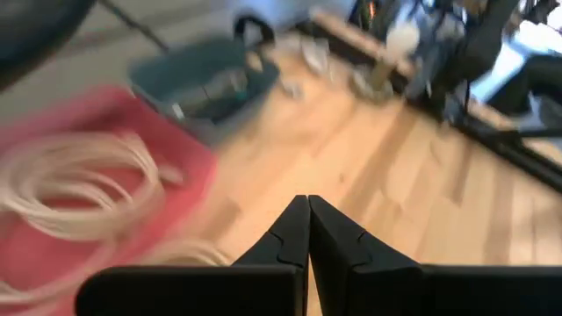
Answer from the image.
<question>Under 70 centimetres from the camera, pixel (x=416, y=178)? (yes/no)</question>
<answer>yes</answer>
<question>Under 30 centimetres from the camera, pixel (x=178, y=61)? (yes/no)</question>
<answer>no</answer>
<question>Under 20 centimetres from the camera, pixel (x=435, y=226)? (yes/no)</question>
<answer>no</answer>
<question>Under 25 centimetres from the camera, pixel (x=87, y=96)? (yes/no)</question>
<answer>no</answer>
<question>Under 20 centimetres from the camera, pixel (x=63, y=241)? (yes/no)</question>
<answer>no</answer>
